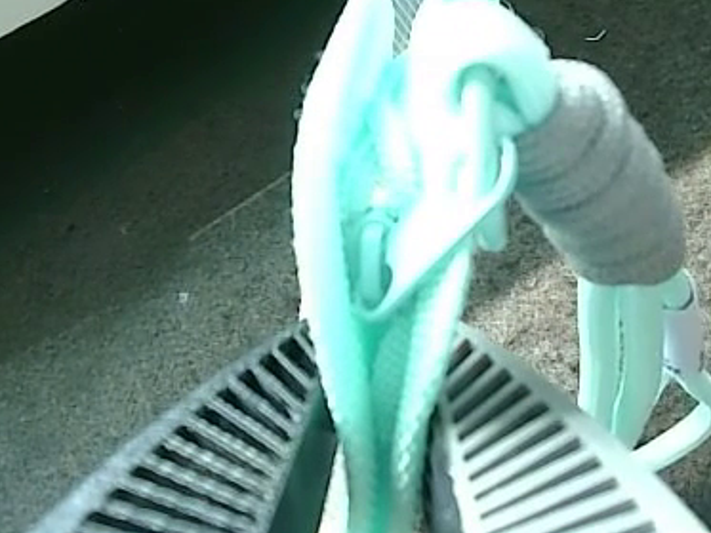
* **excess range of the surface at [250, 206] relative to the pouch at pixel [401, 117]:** 193 mm
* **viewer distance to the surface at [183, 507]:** 95 mm
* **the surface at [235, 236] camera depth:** 302 mm
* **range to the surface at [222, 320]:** 295 mm
